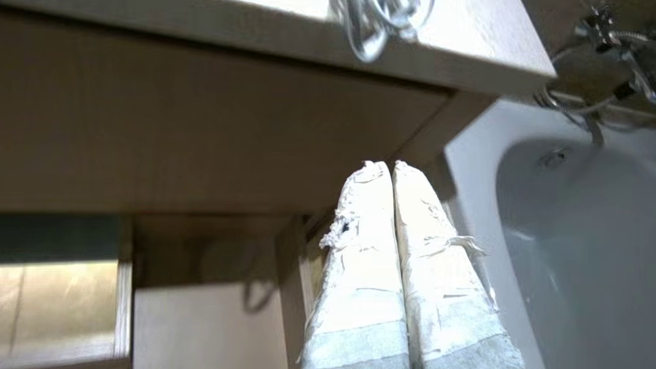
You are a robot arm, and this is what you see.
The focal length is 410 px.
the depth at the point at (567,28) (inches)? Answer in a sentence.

The point at (567,28) appears at a camera distance of 28.0 inches.

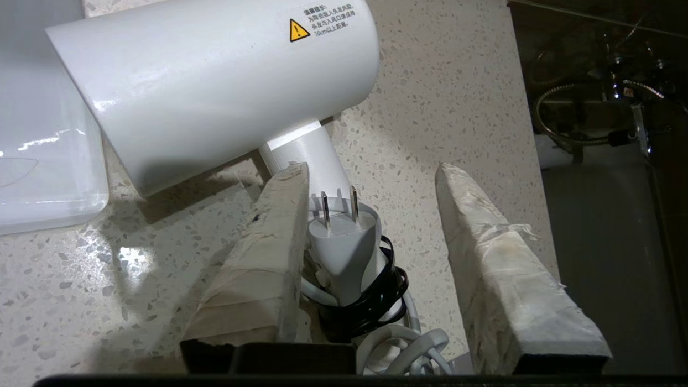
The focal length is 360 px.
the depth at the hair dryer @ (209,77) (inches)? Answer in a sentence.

The hair dryer @ (209,77) appears at a camera distance of 5.0 inches.

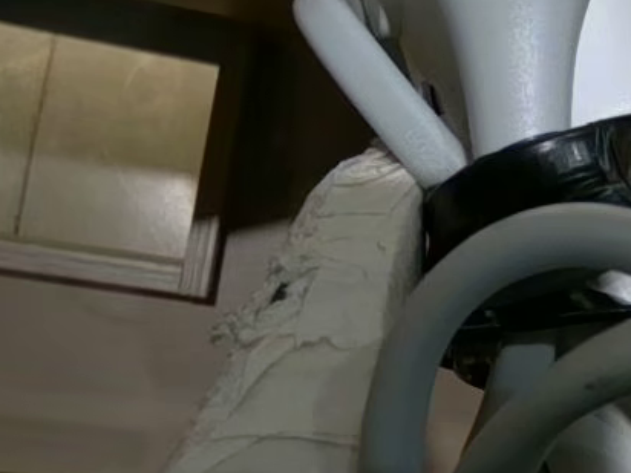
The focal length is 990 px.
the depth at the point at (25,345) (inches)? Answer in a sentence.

The point at (25,345) appears at a camera distance of 31.8 inches.

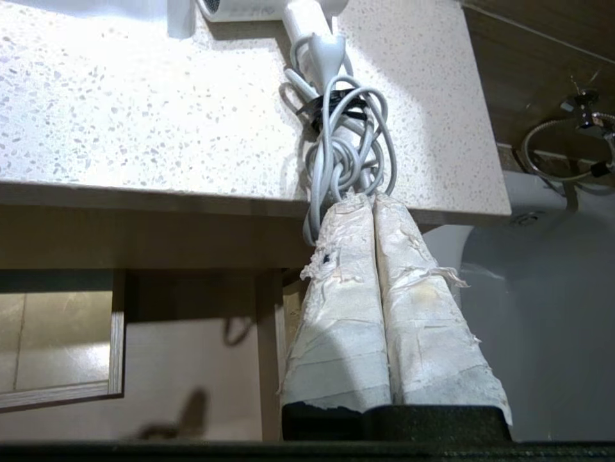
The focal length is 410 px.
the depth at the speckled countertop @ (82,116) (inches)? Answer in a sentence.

The speckled countertop @ (82,116) appears at a camera distance of 11.3 inches.

